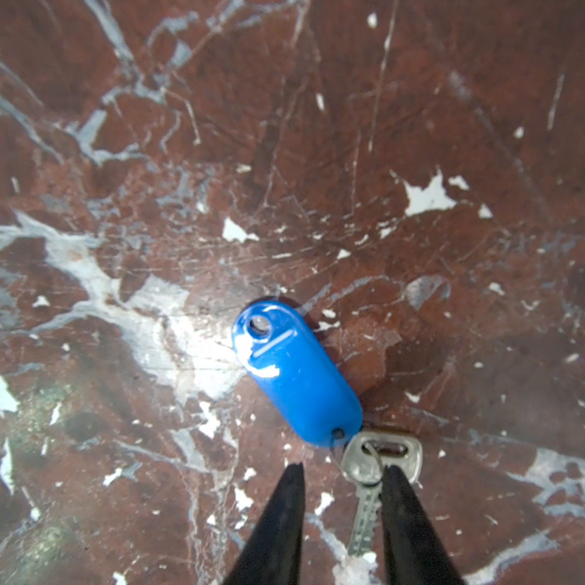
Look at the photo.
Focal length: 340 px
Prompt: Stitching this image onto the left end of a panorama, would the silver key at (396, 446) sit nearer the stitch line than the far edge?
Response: yes

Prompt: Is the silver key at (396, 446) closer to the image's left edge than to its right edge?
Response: no

